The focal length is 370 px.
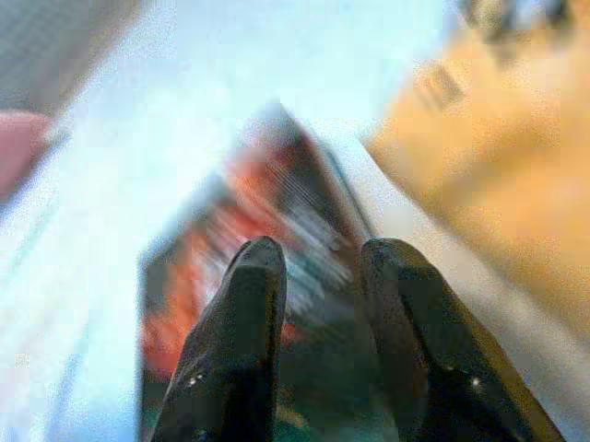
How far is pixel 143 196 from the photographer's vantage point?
29.2 centimetres

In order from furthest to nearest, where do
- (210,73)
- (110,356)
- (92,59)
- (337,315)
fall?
(92,59) > (210,73) > (110,356) > (337,315)

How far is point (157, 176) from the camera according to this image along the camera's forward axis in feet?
0.978

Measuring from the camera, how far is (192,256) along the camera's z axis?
0.200 m

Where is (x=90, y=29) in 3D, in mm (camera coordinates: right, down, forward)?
(-478, -443, 864)

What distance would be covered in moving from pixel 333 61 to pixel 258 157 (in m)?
0.080

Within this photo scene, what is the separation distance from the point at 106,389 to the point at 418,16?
263mm

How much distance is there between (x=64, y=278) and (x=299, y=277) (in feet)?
0.800

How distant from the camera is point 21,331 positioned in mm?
294

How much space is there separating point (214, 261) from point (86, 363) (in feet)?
0.361

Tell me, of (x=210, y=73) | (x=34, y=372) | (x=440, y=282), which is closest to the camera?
(x=440, y=282)

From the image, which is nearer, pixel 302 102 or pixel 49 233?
pixel 302 102

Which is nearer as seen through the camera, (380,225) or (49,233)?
(380,225)

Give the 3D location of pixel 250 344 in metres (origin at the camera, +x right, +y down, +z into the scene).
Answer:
(-0.007, 0.021, 0.061)

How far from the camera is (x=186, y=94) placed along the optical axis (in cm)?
35.7

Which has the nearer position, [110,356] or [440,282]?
[440,282]

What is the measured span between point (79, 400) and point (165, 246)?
0.315 feet

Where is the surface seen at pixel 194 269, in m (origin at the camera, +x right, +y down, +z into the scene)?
(-0.052, 0.027, 0.194)

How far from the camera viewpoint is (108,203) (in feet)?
1.079

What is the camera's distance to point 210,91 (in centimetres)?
32.6

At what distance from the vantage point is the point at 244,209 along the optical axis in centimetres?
18.9

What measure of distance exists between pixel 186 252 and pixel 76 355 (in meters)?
0.104

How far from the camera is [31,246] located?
0.388 m
